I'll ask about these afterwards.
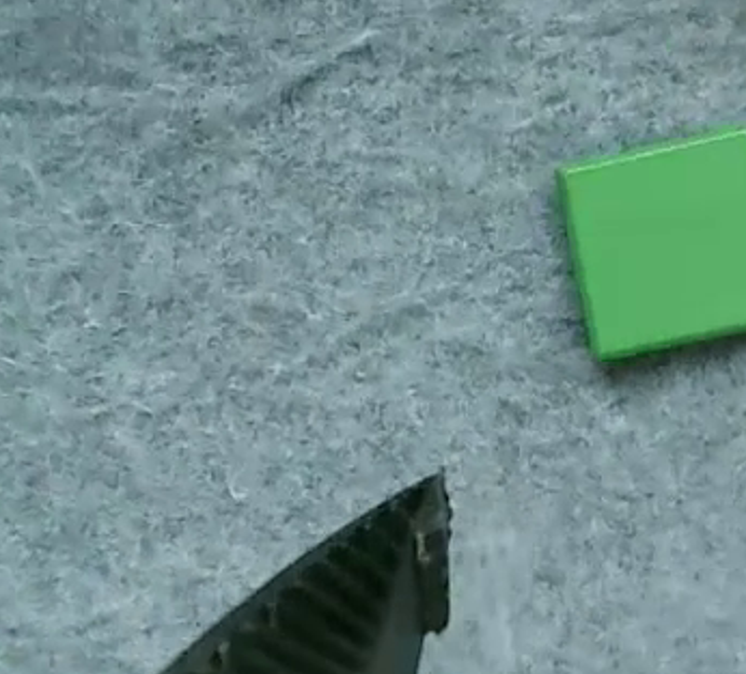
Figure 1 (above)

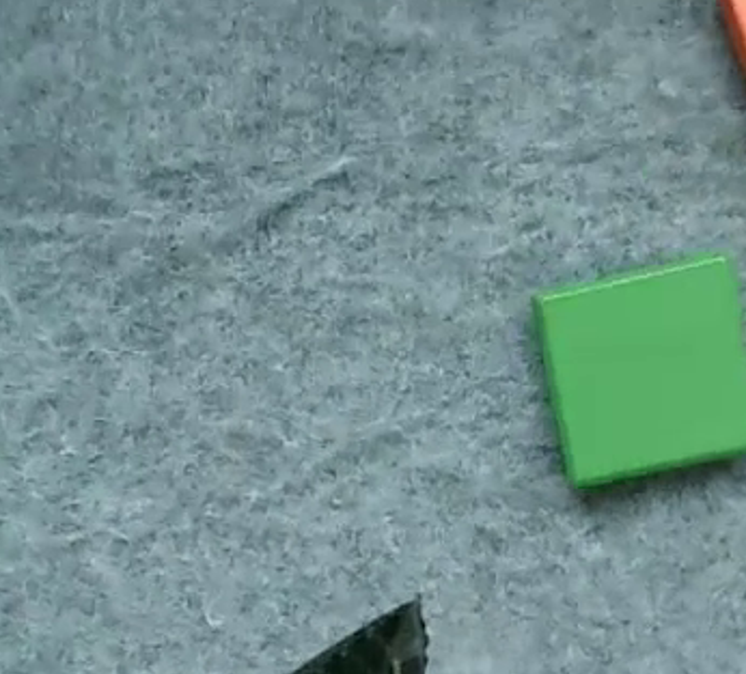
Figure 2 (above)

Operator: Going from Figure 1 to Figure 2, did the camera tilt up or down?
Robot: up
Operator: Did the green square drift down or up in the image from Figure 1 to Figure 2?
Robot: down
